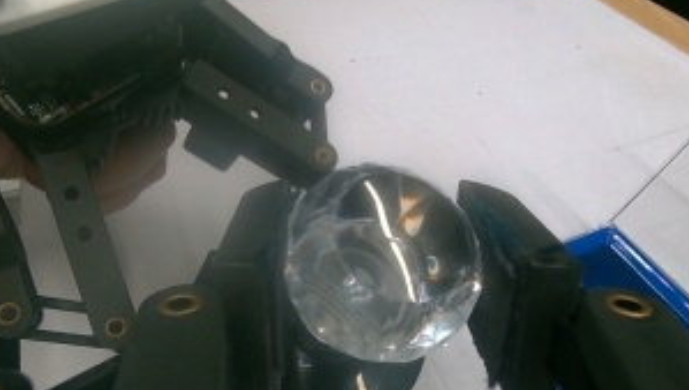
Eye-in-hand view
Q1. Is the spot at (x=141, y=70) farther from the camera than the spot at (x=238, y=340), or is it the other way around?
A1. Looks like the spot at (x=141, y=70).

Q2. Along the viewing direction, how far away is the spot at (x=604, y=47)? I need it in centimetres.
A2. That's 41.2 cm.

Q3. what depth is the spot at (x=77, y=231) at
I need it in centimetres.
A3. 11.6 cm or so.

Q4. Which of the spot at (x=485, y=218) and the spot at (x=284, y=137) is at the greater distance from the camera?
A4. Probably the spot at (x=284, y=137).

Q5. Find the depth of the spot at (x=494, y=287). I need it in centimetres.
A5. The spot at (x=494, y=287) sits about 8.5 cm away.

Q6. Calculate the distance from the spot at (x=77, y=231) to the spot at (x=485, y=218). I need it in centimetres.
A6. Around 9.2 cm, point to point.

